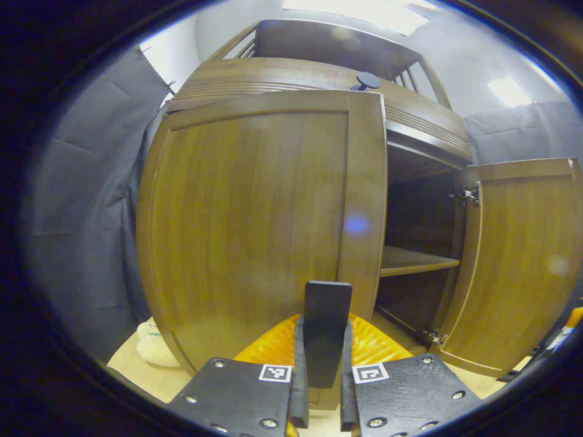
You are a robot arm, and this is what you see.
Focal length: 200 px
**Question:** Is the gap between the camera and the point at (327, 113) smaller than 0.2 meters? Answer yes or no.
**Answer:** yes

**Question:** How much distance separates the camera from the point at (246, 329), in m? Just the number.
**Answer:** 0.17

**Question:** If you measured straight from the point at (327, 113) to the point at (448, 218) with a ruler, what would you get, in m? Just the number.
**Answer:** 0.36

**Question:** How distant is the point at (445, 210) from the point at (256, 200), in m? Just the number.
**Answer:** 0.40

